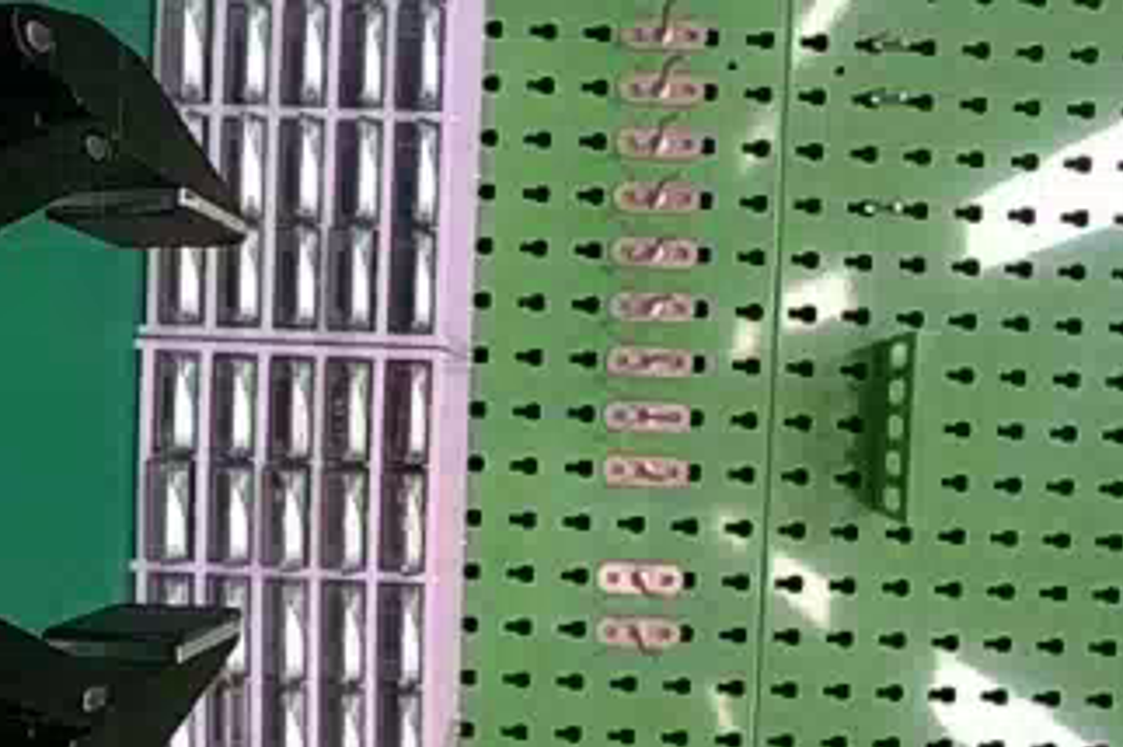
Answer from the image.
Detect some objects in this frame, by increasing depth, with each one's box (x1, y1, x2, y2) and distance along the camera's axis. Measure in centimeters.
1. silver metal piece: [412, 122, 443, 227]; 53.2 cm
2. silver metal piece: [269, 471, 310, 569]; 53.5 cm
3. silver metal piece: [272, 360, 317, 461]; 53.8 cm
4. silver metal piece: [213, 356, 258, 457]; 53.8 cm
5. silver metal piece: [328, 360, 373, 464]; 53.8 cm
6. silver metal piece: [391, 471, 425, 576]; 53.9 cm
7. silver metal piece: [157, 353, 199, 454]; 54.1 cm
8. silver metal piece: [209, 468, 255, 565]; 54.2 cm
9. silver metal piece: [610, 237, 698, 269]; 69.1 cm
10. silver metal piece: [610, 293, 698, 321]; 69.1 cm
11. silver metal piece: [607, 346, 694, 377]; 69.1 cm
12. silver metal piece: [603, 401, 691, 433]; 69.2 cm
13. silver metal piece: [603, 454, 691, 489]; 69.5 cm

